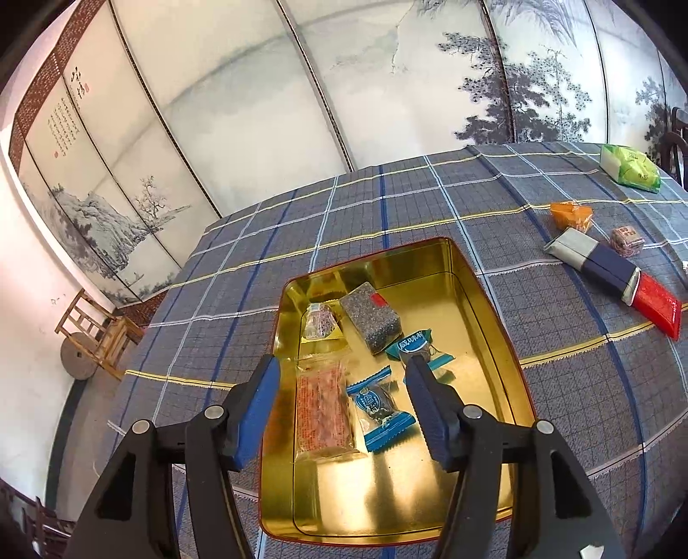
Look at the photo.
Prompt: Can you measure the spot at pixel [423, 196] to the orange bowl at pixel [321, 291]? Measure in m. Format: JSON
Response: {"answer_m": null}

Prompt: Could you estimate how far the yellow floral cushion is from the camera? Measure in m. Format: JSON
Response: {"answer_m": null}

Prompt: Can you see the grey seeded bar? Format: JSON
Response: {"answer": true}

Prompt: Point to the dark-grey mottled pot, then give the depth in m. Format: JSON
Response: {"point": null, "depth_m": null}

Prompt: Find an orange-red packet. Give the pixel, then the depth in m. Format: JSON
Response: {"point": [323, 409], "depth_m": 0.188}

